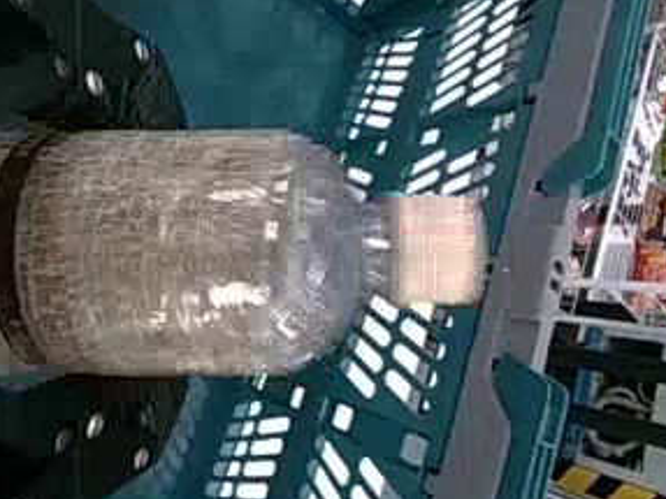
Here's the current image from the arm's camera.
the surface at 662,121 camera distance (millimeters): 1170
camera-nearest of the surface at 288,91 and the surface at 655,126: surface at 288,91
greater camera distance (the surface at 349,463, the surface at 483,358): surface at 349,463
